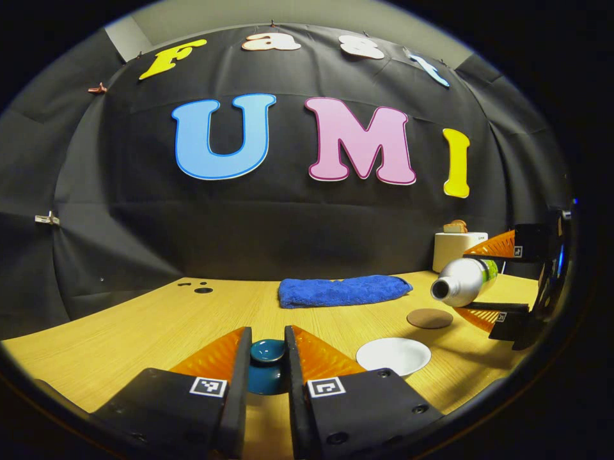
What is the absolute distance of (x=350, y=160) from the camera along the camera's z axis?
615 mm

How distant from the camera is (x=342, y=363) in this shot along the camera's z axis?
85 millimetres

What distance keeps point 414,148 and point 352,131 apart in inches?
10.02

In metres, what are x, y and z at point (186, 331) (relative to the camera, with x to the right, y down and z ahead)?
(-0.197, 0.201, 0.265)

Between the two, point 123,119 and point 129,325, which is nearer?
point 129,325

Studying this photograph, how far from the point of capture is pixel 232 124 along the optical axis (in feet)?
1.78

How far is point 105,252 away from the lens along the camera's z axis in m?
0.44

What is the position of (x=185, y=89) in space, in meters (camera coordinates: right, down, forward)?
(-0.407, -0.607, 0.486)

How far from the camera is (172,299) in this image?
15.99 inches

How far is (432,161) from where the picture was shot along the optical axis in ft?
2.12

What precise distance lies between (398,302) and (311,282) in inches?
10.52

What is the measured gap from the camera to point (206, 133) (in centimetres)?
52.8

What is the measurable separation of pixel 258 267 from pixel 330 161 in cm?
44.7

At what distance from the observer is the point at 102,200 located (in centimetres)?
44.7

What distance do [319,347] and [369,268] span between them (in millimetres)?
628

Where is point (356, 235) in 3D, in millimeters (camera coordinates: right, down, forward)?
(165, 19, 666)

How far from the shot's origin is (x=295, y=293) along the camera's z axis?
473mm

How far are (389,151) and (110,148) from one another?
1030mm

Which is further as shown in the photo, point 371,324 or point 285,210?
point 285,210

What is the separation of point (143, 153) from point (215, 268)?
0.53m

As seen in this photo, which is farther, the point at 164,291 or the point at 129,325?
the point at 164,291
